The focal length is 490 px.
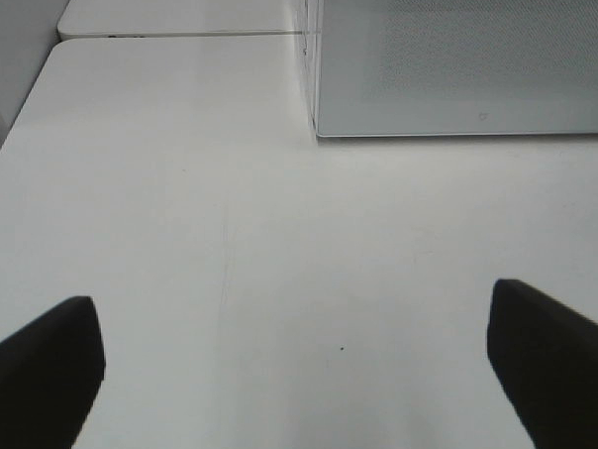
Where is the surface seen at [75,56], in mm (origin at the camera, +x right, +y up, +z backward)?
(-297, 224, -646)

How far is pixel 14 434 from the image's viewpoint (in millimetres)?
88

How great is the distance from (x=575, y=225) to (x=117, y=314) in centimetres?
42.3

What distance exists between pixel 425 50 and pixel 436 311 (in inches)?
9.36

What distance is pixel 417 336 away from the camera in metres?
0.400

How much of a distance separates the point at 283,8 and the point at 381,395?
1.885 feet

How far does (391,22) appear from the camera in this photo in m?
0.427

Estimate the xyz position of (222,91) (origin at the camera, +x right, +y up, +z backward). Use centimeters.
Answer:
(-9.5, 16.4, -59.9)

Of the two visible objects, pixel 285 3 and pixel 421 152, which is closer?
pixel 421 152

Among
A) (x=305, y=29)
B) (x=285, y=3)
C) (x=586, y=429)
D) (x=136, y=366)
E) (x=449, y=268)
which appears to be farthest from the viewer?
(x=285, y=3)

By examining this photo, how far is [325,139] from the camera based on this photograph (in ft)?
1.786

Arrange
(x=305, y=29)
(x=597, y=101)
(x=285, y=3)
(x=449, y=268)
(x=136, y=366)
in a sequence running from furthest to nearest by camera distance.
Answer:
1. (x=285, y=3)
2. (x=305, y=29)
3. (x=597, y=101)
4. (x=449, y=268)
5. (x=136, y=366)

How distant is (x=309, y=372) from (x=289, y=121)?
0.295 metres

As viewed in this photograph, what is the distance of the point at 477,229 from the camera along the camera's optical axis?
18.31 inches

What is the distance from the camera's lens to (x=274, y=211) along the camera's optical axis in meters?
0.480

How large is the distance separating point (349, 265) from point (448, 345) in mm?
105

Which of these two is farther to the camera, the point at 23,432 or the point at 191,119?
the point at 191,119

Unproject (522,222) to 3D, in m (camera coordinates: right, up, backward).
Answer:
(0.213, 0.002, -0.471)

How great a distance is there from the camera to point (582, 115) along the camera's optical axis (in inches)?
20.72

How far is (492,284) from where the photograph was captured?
42.9 centimetres

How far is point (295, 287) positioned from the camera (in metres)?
0.427

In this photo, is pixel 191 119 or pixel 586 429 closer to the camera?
pixel 586 429

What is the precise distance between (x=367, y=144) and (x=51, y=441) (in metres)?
0.475
